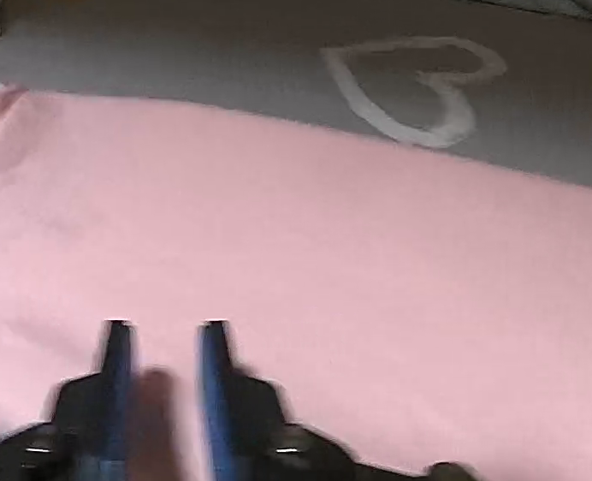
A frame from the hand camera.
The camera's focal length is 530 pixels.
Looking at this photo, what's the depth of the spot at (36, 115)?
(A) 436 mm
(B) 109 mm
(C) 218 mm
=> (C)
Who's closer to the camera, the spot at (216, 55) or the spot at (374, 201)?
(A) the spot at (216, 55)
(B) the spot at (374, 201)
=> (B)
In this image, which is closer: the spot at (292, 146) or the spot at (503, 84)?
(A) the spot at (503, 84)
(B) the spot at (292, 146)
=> (B)
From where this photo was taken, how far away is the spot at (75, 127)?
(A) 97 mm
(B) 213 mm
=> (B)
